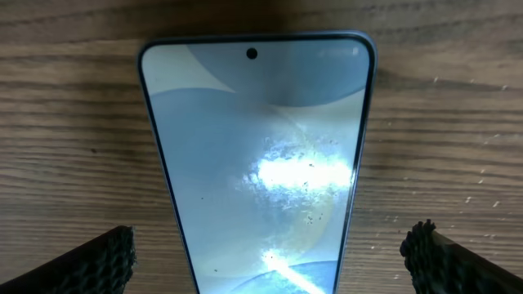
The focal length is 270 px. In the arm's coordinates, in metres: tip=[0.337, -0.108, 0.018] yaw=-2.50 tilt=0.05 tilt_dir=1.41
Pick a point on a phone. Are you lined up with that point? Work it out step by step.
Phone: pixel (258, 98)
Spot straight below the gripper: (261, 205)
Error right in the picture ≈ -0.002 m
Error up in the picture ≈ 0.048 m
Picture right, in the arm's axes = (cos(yaw), sin(yaw)) = (cos(-2.50), sin(-2.50)) = (-0.801, -0.598)
Picture up, in the arm's axes = (-sin(yaw), cos(yaw)) = (0.598, -0.801)
Move = error right · picture right + error up · picture up = -0.002 · (-0.801, -0.598) + 0.048 · (0.598, -0.801) = (0.030, -0.037) m
Goal = tip + move = (0.337, -0.108) + (0.030, -0.037) = (0.367, -0.145) m
Distance to move = √(0.030² + (-0.037)²) = 0.048 m
Lined up (within 0.02 m)? 0.048 ≥ 0.02, so no
